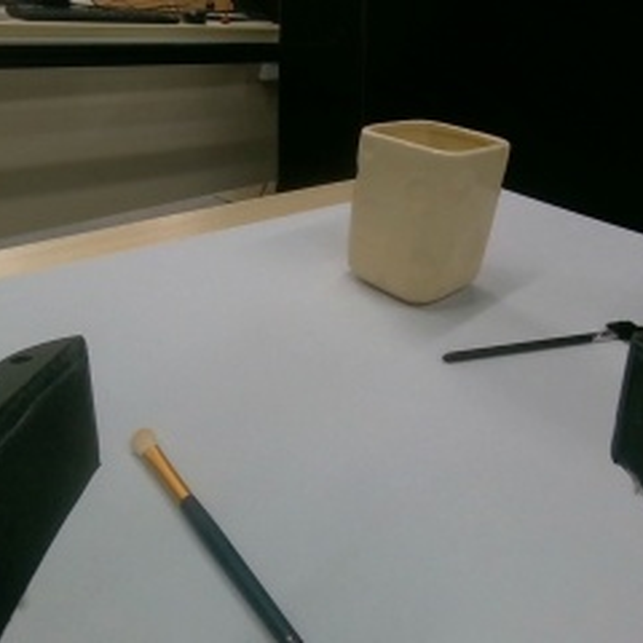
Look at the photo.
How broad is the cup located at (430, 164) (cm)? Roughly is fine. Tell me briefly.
Edge to edge, the cup located at (430, 164) spans 9cm.
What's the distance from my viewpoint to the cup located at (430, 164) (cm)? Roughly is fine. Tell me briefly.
The cup located at (430, 164) is at a depth of 36cm.
